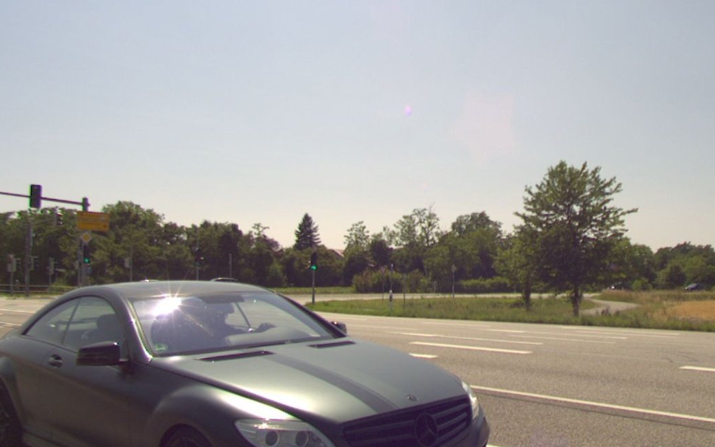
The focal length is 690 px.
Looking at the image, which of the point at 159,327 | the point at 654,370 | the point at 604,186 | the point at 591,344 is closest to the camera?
the point at 159,327

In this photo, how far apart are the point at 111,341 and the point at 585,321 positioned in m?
19.4

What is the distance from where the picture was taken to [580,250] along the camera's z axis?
30.3m

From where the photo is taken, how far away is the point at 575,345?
13164 mm

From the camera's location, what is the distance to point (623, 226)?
108 ft

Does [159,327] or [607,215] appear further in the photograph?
[607,215]

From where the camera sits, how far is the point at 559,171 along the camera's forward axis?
31.7 m

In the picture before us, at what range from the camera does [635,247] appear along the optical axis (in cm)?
3105

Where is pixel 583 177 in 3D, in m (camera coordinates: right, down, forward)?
(11.21, -2.25, 33.20)

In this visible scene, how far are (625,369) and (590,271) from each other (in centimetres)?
2271

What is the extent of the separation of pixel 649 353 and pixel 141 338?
8.61m

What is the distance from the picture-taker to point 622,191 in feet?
106

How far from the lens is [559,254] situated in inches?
1210

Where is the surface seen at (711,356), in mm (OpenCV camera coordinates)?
(5990, 2180, 10962)

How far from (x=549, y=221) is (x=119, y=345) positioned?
3056cm

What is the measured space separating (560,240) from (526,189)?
294cm

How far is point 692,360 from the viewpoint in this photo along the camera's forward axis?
402 inches

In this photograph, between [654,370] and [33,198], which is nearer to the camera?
[654,370]

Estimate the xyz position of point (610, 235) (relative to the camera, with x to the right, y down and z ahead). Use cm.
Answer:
(1259, 54, 3302)

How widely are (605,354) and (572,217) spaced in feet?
69.2

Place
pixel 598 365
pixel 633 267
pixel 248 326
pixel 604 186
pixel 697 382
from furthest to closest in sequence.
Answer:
pixel 604 186
pixel 633 267
pixel 598 365
pixel 697 382
pixel 248 326

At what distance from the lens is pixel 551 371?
9.41 metres

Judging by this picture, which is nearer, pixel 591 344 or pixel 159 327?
pixel 159 327
